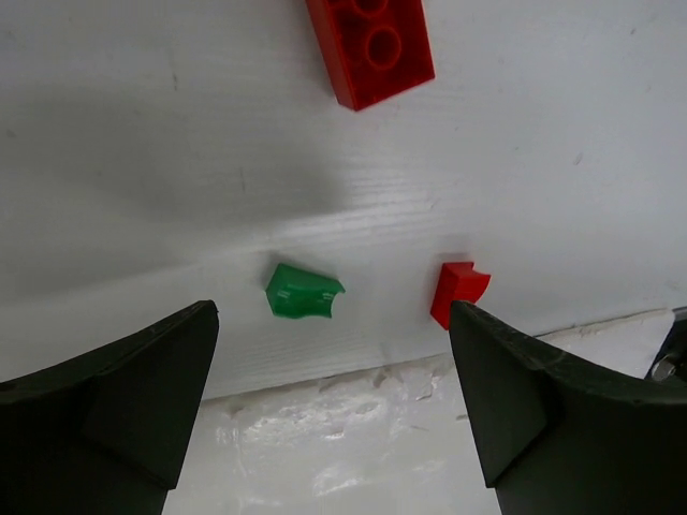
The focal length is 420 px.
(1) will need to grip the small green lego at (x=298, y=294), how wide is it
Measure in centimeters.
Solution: 2.1 cm.
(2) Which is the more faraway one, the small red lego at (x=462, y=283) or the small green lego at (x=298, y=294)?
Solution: The small red lego.
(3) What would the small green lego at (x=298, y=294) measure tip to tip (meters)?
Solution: 0.030 m.
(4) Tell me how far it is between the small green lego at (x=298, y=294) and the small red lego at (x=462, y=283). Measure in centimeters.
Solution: 8.2 cm.
